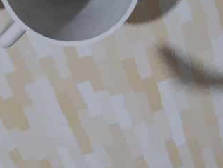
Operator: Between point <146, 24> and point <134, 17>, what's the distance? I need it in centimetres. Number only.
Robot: 1.4
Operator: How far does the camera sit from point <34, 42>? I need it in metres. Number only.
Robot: 0.325
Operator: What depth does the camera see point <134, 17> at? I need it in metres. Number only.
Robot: 0.322
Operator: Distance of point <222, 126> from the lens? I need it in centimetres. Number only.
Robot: 39.1
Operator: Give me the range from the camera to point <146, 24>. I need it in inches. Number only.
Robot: 12.8
